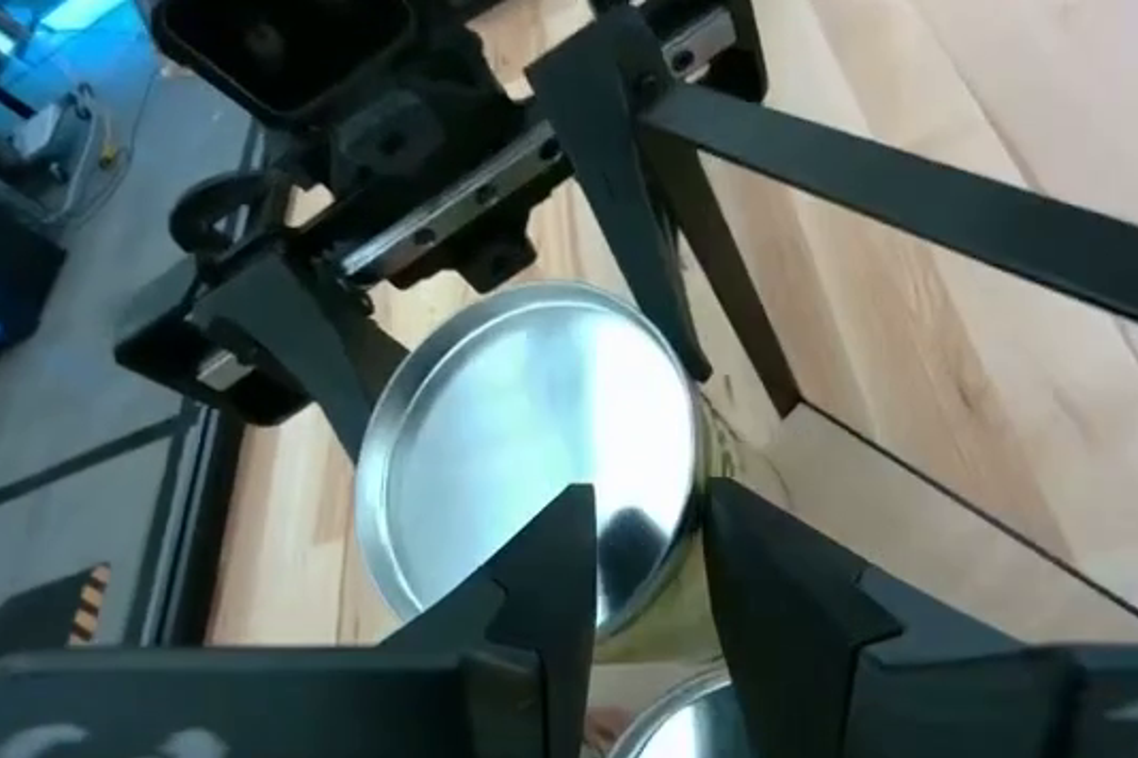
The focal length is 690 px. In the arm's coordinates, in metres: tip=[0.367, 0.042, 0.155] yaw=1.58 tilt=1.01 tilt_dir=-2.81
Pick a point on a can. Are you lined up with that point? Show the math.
Can: at (540, 401)
Going straight down, the gripper lands at: (645, 510)
Offset right in the image ≈ -0.019 m
Offset up in the image ≈ 0.024 m
Image right, in the arm's axes = (cos(yaw), sin(yaw)) = (cos(1.58), sin(1.58)) = (-0.009, 1.000)
Image up, in the arm's axes = (-sin(yaw), cos(yaw)) = (-1.000, -0.009)
Move = offset right × image right + offset up × image up = -0.019 × (-0.009, 1.000) + 0.024 × (-1.000, -0.009) = (-0.024, -0.019) m
New position = tip + move = (0.367, 0.042) + (-0.024, -0.019) = (0.343, 0.023) m
Length of the move = √((-0.024)² + (-0.019)²) = 0.031 m
Lined up (within 0.02 m)? 0.031 ≥ 0.02, so no
